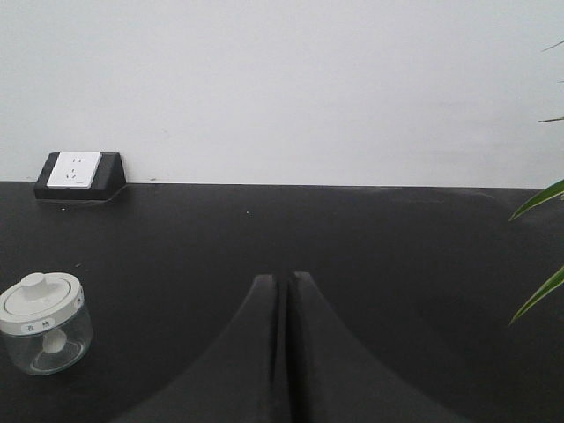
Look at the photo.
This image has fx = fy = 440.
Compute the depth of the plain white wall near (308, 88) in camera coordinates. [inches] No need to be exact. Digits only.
32
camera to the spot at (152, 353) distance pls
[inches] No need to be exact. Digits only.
19
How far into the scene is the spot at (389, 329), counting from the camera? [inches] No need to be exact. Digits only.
20
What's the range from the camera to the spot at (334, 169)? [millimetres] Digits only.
880
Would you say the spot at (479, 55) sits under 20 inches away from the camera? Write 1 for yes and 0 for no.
0
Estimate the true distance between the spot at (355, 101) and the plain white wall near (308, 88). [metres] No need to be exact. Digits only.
0.09
